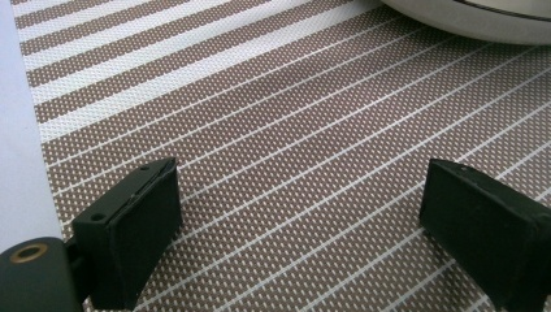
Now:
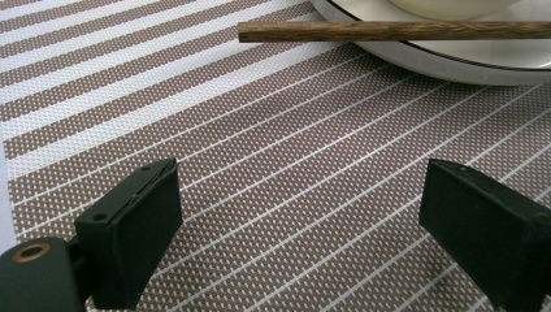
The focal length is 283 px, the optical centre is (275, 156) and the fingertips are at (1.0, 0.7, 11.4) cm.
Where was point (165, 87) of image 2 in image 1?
[176, 59]
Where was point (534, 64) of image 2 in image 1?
out of view
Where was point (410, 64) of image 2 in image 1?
[447, 22]
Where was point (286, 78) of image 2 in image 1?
[310, 45]
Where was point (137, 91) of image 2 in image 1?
[147, 63]
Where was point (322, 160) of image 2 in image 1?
[332, 136]
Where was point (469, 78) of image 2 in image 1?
[509, 34]
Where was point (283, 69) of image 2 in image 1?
[307, 36]
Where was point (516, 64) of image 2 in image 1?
out of view
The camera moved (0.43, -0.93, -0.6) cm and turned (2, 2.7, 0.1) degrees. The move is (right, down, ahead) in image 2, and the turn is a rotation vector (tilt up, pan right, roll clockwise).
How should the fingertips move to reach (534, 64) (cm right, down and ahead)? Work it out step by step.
Match in image 1: out of view, so can't triangulate
Depth ≈ 14.0 cm
Right of the camera = (x − centre x) × depth ÷ focal length = (534 − 275) × 14.0 ÷ 283 = 12.8 cm
Down from the camera = (y − centre y) × depth ÷ focal length = (64 − 156) × 14.0 ÷ 283 = -4.6 cm
From the fingertips = (right, down, depth) − fingertips = (12.8, -4.6, 14.0) − (1.0, 0.7, 11.4) = (11.8, -5.3, 2.6) cm
Is that point where the fingertips would close? no
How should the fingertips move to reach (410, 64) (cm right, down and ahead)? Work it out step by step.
Match in image 1: (447, 22)
Lens distortion: small
Without the rotation = (447, 22) rotated by (-2, -2.7, -0.1) degrees = (427, 37)
Disparity in y = 37 − 64 = -27 px
Pixels from centre = 37 − 156 = -119 px
Depth = (focal length × move down − pixels from centre × move ahead) ÷ disparity = (283 × (-0.93) − (-119) × (-0.6)) ÷ (-27) = (-263.19 − 71.4) ÷ (-27) = -334.59 ÷ (-27) = 12.4 cm
Right of the camera = (x − centre x) × depth ÷ focal length = (410 − 275) × 12.4 ÷ 283 = 5.9 cm
Down from the camera = (y − centre y) × depth ÷ focal length = (64 − 156) × 12.4 ÷ 283 = -4.0 cm
From the fingertips = (right, down, depth) − fingertips = (5.9, -4.0, 12.4) − (1.0, 0.7, 11.4) = (4.9, -4.7, 1.0) cm
Is that point where the fingertips would close? no
